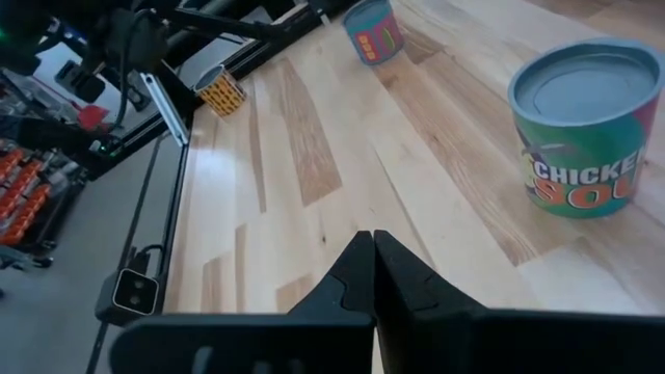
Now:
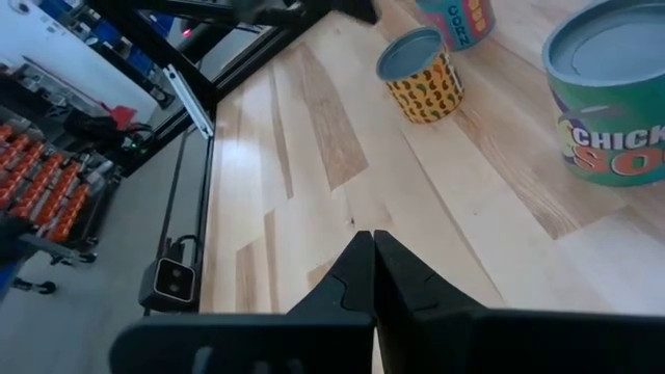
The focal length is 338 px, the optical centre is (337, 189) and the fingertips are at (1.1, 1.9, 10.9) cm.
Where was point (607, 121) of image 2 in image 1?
[563, 157]
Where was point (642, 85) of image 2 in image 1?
[594, 128]
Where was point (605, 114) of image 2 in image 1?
[562, 151]
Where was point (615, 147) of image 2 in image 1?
[571, 181]
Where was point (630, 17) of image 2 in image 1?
[586, 64]
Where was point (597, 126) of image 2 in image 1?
[555, 161]
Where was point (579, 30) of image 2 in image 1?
[542, 72]
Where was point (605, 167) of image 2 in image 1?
[562, 200]
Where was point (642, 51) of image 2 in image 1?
[595, 96]
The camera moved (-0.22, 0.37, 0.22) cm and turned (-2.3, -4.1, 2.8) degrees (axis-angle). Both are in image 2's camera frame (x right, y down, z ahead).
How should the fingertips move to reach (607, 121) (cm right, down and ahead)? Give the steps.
Match in image 1: (563, 157)
Lens distortion: small
Without the rotation = (563, 157) rotated by (2.3, 4.1, -2.8) degrees = (599, 129)
Shift in x = 599 − 607 = -8 px, too small to triangulate
Depth by eye ≈ 16.3 cm
Right of the camera ≈ 13.2 cm
Down from the camera ≈ -3.4 cm
Offset = (right, down, depth) − fingertips = (13.2, -3.4, 16.3) − (1.1, 1.9, 10.9) = (12.1, -5.3, 5.4) cm
Between the fingers? no
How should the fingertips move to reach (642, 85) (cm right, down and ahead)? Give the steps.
Match in image 1: (594, 128)
Lens distortion: small, but there's too little parallax to triangulate reliably
Depth by eye ≈ 14.5 cm
Right of the camera ≈ 13.3 cm
Down from the camera ≈ -4.5 cm
Offset = (right, down, depth) − fingertips = (13.3, -4.5, 14.5) − (1.1, 1.9, 10.9) = (12.2, -6.4, 3.6) cm
Between the fingers? no
